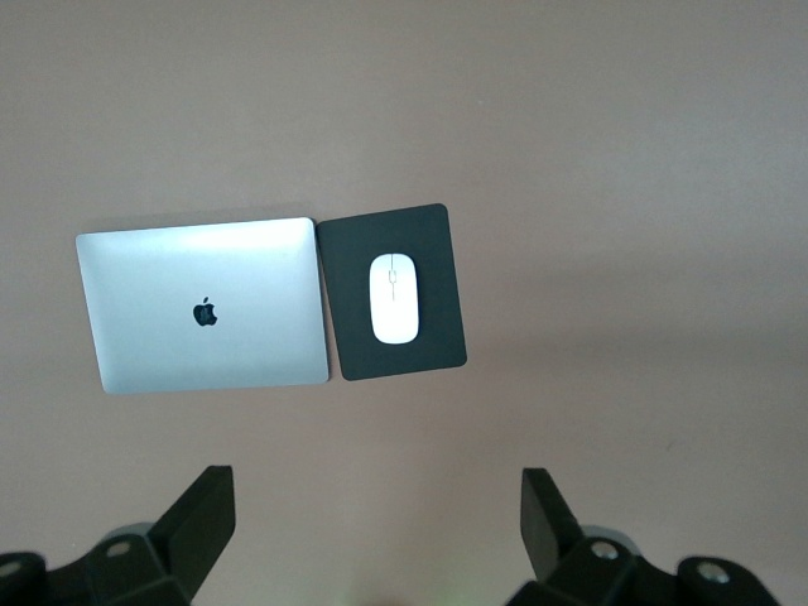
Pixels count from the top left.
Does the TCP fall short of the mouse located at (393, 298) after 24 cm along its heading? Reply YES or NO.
YES

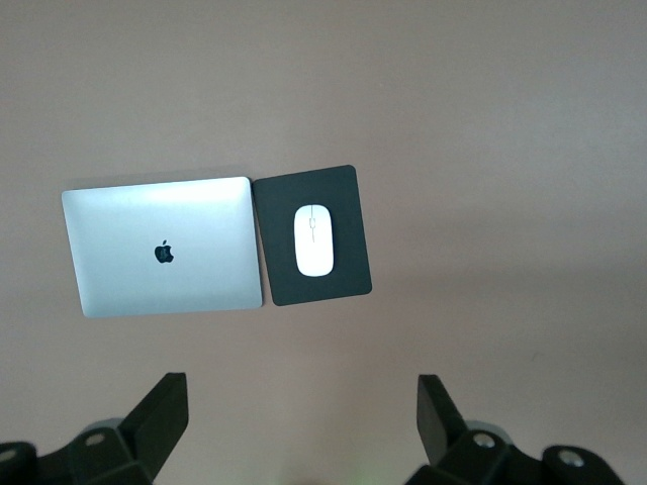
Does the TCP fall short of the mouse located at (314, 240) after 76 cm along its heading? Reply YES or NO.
NO

